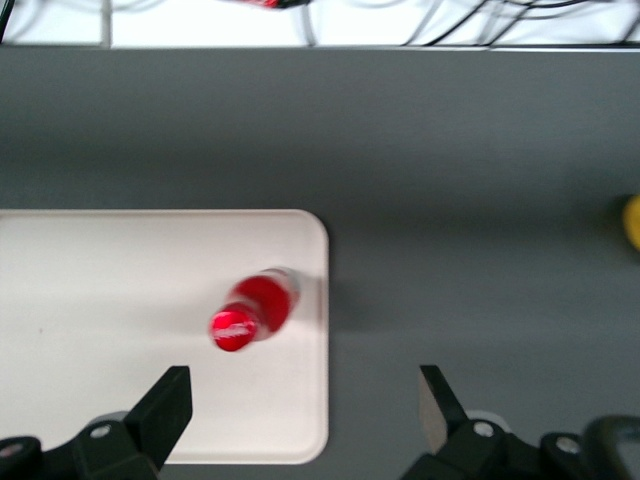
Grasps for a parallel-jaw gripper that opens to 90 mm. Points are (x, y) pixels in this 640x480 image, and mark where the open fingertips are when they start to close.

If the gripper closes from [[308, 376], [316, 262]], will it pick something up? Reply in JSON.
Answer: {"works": false, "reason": "misses"}

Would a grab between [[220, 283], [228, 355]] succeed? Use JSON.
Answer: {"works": true}

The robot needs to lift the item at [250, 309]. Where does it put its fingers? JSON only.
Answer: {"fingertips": [[213, 296], [286, 329]]}

